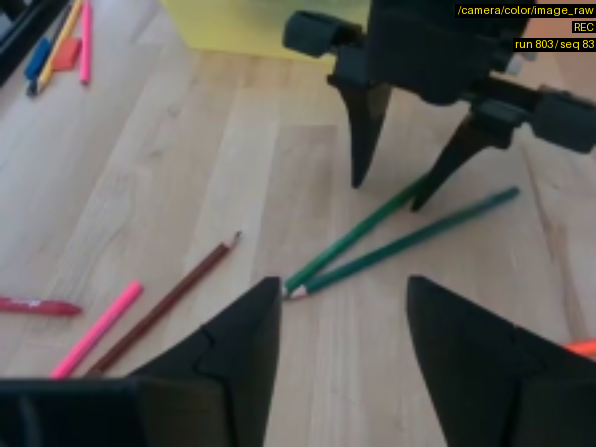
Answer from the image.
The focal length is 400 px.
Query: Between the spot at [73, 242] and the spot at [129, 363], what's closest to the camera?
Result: spot at [129, 363]
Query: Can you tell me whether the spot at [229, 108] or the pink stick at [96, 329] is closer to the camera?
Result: pink stick at [96, 329]
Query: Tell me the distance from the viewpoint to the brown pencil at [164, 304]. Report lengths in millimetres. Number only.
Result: 252
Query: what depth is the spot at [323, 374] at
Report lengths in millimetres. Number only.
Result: 221
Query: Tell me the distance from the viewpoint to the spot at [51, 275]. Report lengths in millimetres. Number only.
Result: 279
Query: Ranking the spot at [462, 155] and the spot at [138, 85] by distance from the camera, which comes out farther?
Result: spot at [138, 85]
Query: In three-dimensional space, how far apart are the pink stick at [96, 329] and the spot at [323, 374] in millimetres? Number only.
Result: 141
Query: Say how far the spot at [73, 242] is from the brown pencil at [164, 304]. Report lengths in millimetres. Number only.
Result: 96
